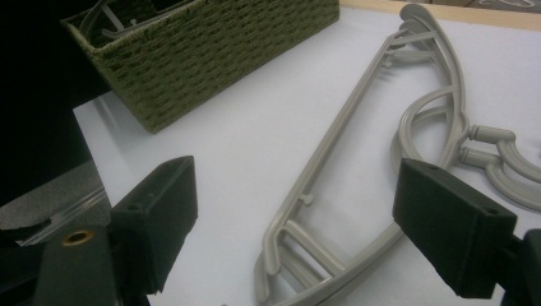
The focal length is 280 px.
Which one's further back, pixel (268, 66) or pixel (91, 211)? Pixel (91, 211)
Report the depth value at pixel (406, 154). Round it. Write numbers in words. Twenty-three centimetres
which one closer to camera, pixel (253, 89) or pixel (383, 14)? Pixel (253, 89)
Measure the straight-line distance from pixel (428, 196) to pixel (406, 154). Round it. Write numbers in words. Sixteen centimetres
